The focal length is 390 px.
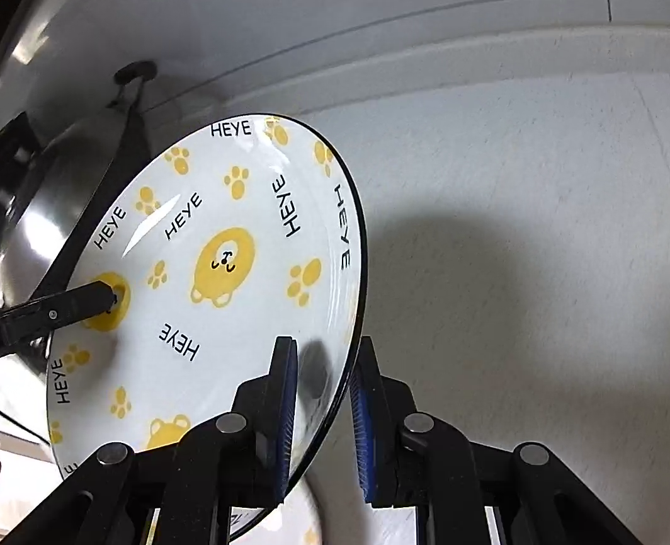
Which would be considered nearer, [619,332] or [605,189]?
[619,332]

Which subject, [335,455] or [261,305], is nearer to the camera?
[261,305]

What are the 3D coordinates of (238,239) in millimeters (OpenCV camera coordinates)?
(-49, -17, 195)

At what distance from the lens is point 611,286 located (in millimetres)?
219

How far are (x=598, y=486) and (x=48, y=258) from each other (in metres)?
0.469

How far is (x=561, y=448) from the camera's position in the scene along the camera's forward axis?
0.196m

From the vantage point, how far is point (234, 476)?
76mm

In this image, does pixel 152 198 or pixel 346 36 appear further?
pixel 346 36

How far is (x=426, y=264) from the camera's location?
300 mm

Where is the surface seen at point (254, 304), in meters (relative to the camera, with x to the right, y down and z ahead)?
(-0.037, 0.015, 0.178)

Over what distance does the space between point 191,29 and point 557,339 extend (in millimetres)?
515

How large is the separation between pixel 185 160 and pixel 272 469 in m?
0.197

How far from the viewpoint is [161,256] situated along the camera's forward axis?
0.224m

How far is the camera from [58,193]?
11.96 inches

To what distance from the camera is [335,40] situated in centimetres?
39.0

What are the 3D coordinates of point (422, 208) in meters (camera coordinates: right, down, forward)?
(0.075, -0.053, 0.323)

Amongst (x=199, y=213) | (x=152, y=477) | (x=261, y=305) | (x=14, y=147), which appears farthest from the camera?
(x=14, y=147)

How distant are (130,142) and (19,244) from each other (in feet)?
0.535

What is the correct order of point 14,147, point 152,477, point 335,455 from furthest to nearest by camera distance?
point 14,147
point 335,455
point 152,477

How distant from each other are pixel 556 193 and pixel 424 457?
26.5 cm

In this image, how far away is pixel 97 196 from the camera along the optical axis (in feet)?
0.998

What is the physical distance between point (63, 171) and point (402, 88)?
0.370m

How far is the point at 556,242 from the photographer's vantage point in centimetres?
25.3
